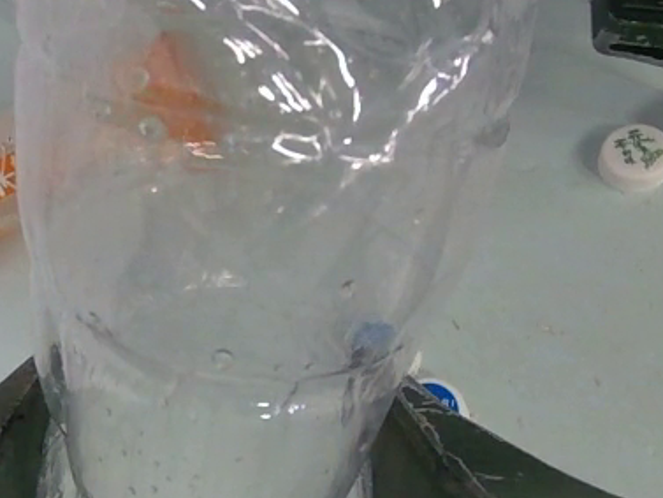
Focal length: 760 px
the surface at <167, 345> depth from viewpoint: 5 in
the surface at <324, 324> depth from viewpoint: 6 in
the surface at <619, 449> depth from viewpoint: 13 in
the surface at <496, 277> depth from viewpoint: 14 in
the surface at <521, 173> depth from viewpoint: 15 in
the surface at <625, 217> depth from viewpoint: 14 in
